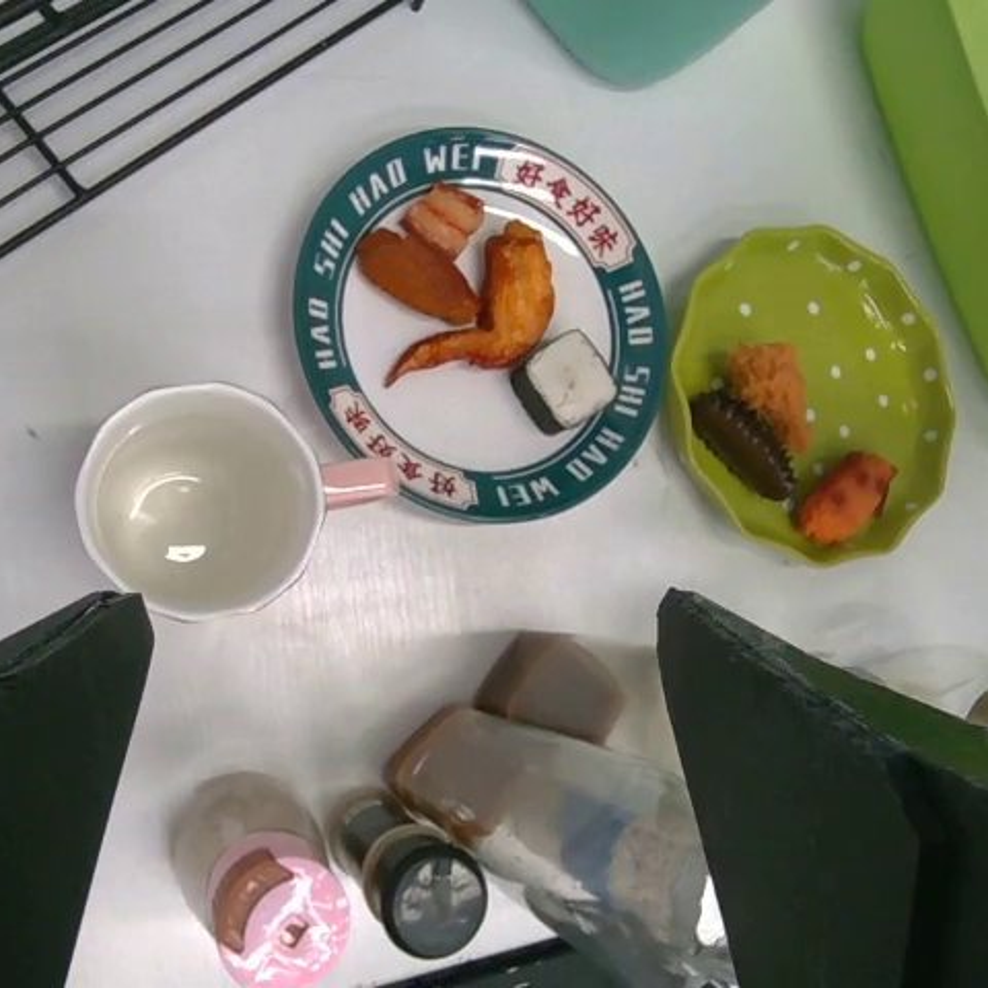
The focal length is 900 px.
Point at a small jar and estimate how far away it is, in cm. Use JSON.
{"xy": [264, 894], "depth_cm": 30.0}
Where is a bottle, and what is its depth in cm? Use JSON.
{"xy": [949, 678], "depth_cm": 53.6}
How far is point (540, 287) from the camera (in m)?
0.445
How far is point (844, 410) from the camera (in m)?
0.521
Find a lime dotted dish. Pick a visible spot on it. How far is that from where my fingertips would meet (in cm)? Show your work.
Where the fingertips would meet: pixel (397, 613), depth ≈ 14.9 cm
Lime dotted dish: pixel (803, 289), depth ≈ 52.0 cm
Ahead = object depth - fingertip depth = 52.0 - 14.9 = 37.1 cm
Right of the fingertips ≈ 23.4 cm
Down from the fingertips ≈ -14.3 cm
Distance = √(ahead² + right² + down²) = √(37.1² + 23.4² + (-14.3)²) = 46.1 cm
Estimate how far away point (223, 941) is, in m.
0.297
